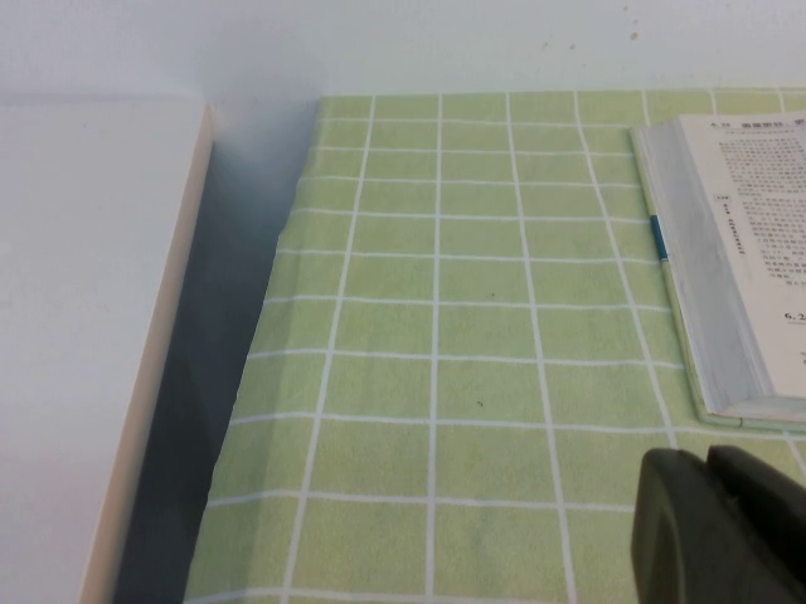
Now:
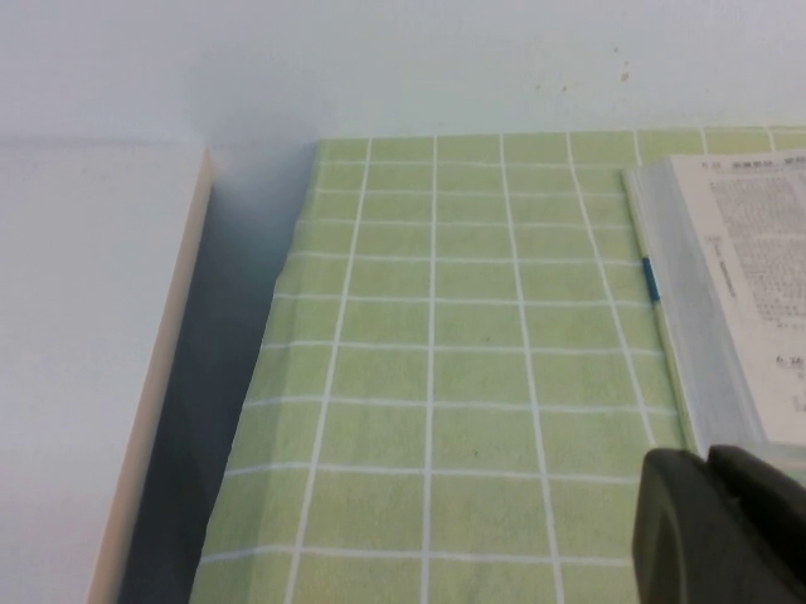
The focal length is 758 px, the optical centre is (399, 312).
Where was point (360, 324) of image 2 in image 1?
[365, 278]
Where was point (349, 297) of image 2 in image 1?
[353, 253]
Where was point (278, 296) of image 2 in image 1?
[281, 251]
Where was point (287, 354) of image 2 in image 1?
[291, 308]
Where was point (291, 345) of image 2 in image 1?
[294, 299]
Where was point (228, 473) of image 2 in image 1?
[233, 422]
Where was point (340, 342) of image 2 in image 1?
[344, 297]
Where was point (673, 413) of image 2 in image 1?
[679, 367]
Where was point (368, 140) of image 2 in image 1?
[371, 97]
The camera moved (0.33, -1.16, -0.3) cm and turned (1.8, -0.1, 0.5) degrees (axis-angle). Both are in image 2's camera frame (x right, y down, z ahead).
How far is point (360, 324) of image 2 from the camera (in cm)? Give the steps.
Same point in image 1: (365, 278)
Lens distortion: small
Corrected for the turn = (365, 278) rotated by (-1.8, 0.1, -0.5) degrees = (366, 302)
Shift in y = 302 - 324 = -22 px
Pixels from centre = 302 - 312 = -10 px
Depth = (focal length * move down - pixels from centre * move ahead) / shift = (758 * (-1.16) - (-10) * (-0.3)) / (-22) = (-879.28 - 3) / (-22) = -882.28 / (-22) = 40.1 cm
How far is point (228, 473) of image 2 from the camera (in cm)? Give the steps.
Same point in image 1: (233, 422)
Lens distortion: small
Corrected for the turn = (233, 422) rotated by (-1.8, 0.1, -0.5) degrees = (235, 448)
Shift in y = 448 - 473 = -25 px
Pixels from centre = 448 - 312 = 136 px
Depth = (focal length * move down - pixels from centre * move ahead) / shift = (758 * (-1.16) - 136 * (-0.3)) / (-25) = (-879.28 - (-40.8)) / (-25) = -838.48 / (-25) = 33.5 cm
